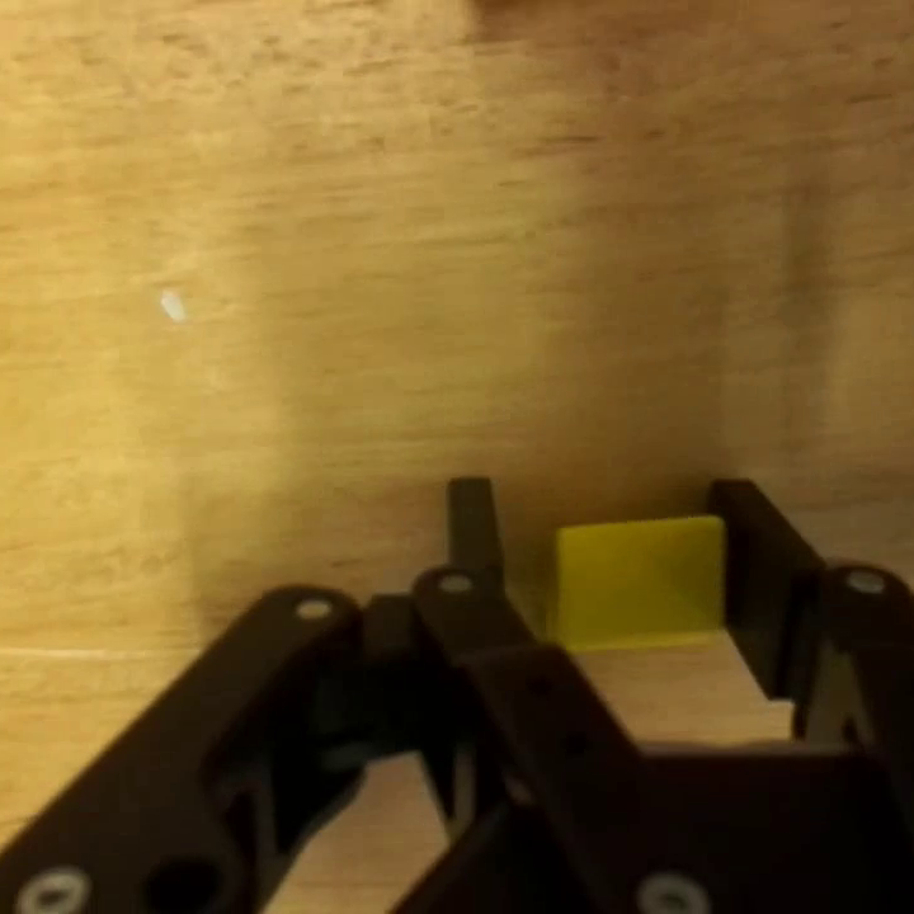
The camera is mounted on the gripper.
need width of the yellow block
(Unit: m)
0.027

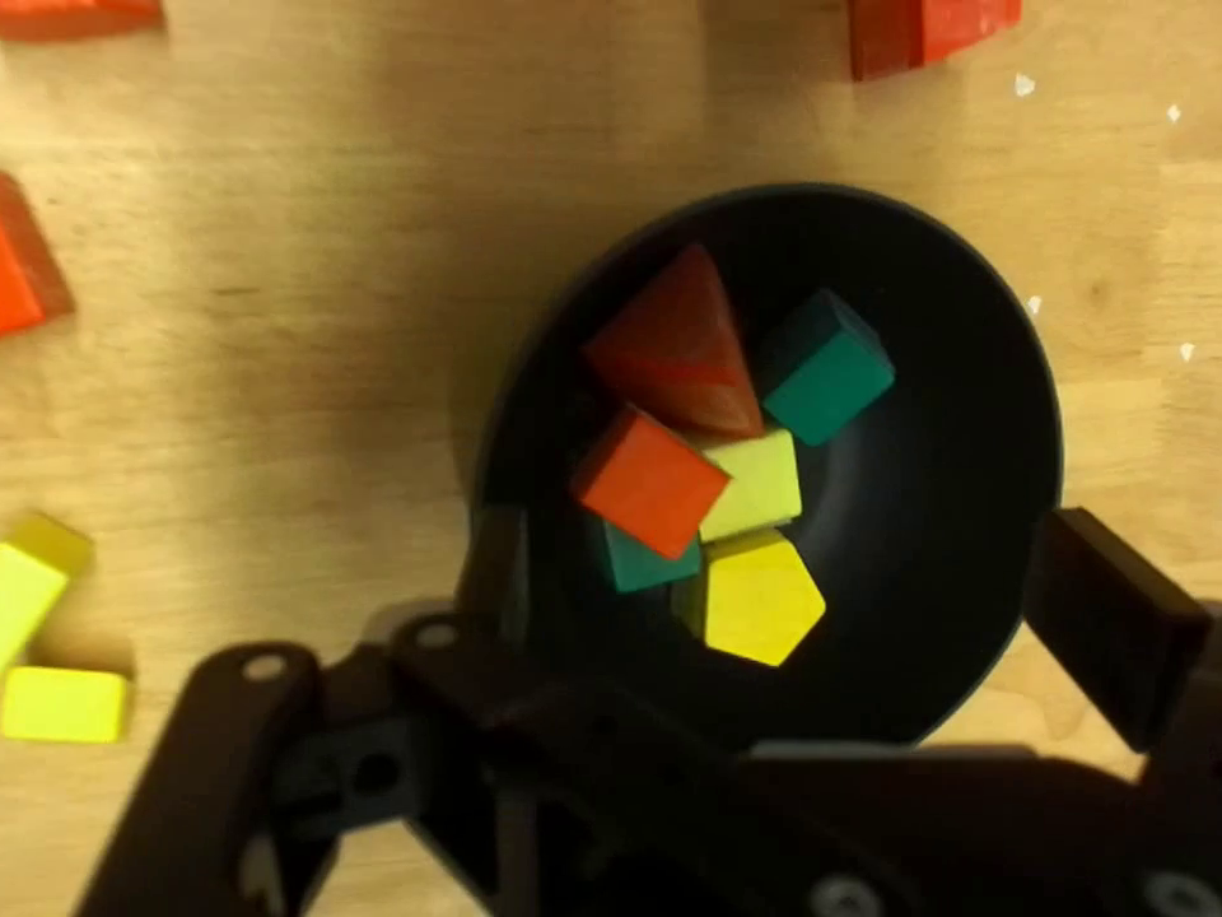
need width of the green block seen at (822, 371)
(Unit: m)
0.037

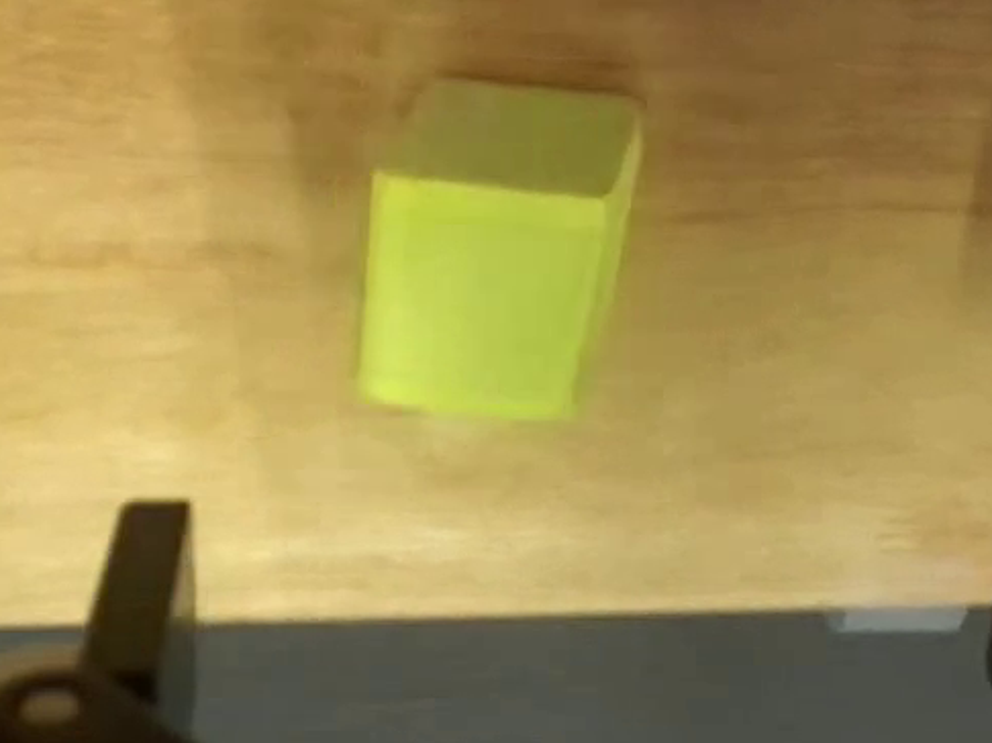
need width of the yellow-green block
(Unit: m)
0.030

